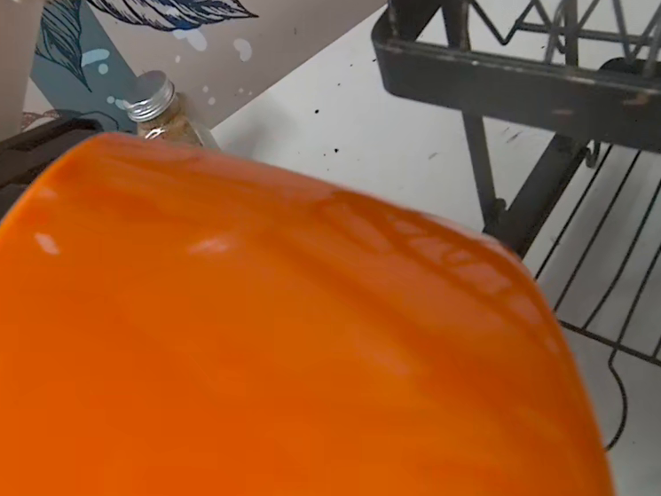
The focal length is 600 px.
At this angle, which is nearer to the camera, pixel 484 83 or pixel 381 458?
pixel 381 458

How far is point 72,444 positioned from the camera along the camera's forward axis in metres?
0.058

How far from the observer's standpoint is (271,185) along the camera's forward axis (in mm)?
88

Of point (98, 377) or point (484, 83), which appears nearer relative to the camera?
point (98, 377)

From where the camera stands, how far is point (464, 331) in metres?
0.080

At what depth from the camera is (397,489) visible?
65mm

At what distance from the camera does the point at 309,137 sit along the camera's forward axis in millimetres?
555

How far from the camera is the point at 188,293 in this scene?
0.226 ft

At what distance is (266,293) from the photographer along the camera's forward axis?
72 millimetres

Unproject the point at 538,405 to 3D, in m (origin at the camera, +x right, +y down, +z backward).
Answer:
(0.025, 0.018, -0.077)

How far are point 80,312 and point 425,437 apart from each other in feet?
0.134

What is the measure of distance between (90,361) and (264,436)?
2.0 centimetres

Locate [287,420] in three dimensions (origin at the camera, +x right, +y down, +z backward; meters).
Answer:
(-0.005, 0.018, -0.065)

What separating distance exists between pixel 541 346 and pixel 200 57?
0.607 m

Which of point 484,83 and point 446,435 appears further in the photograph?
point 484,83

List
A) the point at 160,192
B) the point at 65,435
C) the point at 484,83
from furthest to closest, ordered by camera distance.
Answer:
the point at 484,83
the point at 160,192
the point at 65,435

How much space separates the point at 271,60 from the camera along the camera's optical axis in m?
0.678

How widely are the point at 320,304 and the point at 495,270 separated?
3.2 cm

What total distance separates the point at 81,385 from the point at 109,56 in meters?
0.592

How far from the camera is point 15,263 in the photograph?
66mm

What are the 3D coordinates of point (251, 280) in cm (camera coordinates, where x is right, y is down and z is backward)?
(-1.0, 0.4, -7.2)

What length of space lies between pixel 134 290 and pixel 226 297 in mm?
11

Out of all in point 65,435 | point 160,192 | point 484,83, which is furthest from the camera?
point 484,83
